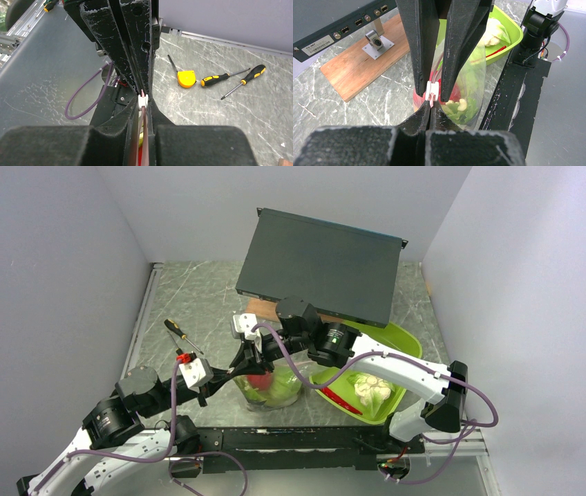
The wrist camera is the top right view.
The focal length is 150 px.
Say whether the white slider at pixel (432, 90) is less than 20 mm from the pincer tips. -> No.
